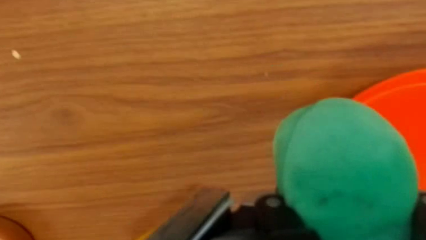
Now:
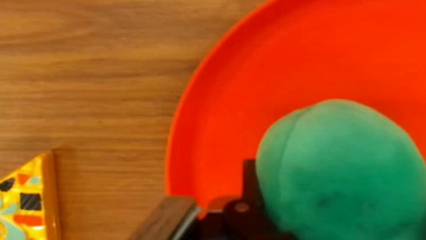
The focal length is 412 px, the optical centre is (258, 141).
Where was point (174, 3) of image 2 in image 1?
[282, 96]
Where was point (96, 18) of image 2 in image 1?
[229, 110]
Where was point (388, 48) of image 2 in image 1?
out of view
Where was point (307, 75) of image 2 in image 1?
hidden
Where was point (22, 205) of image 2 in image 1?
out of view
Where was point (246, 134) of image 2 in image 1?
hidden
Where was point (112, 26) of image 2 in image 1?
[240, 114]
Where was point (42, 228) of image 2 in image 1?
out of view
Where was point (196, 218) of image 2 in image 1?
on the gripper
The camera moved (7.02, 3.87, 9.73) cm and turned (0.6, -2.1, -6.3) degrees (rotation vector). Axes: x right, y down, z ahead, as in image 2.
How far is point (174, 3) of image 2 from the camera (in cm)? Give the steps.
Same point in image 1: (282, 96)
Lens distortion: small
Without the rotation = (282, 96) rotated by (-0.6, 2.1, 6.3) degrees = (302, 104)
Disparity in x = 302 − 174 = 128 px
Pixels from centre = 302 − 258 = 44 px
Depth = (focal length × move right − pixels from centre × move ahead) / disparity = (412 × 7.02 − 44 × 9.73) / 128 = (2892.24 − 428.12) / 128 = 2464.12 / 128 = 19.3 cm
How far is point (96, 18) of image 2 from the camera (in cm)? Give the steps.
Same point in image 1: (229, 110)
Lens distortion: small
Without the rotation = (229, 110) rotated by (-0.6, 2.1, 6.3) degrees = (247, 112)
Disparity in x = 247 − 96 = 151 px
Pixels from centre = 247 − 258 = -11 px
Depth = (focal length × move right − pixels from centre × move ahead) / disparity = (412 × 7.02 − (-11) × 9.73) / 151 = (2892.24 − (-107.03)) / 151 = 2999.27 / 151 = 19.9 cm
